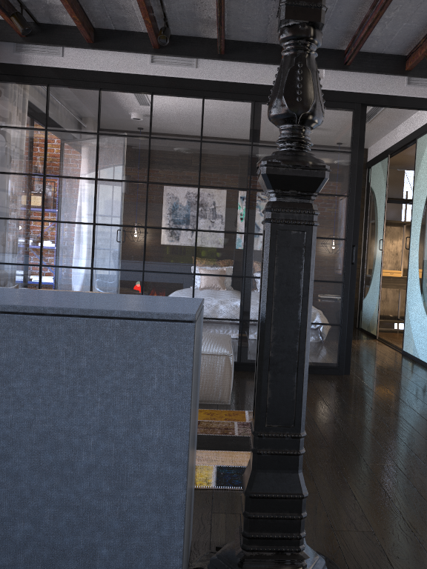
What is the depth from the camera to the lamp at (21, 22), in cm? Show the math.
Edges: (14, 12), (27, 35)
Actual span across the line of sight ~ 19.4 cm
Apparent span = sqrt((27 - 14)**2 + (35 - 12)**2) = 26 px
Focal length ~ 660 px
Depth = focal length * actual span / apparent span = 660 * 19.4 / 26 = 492.5 cm
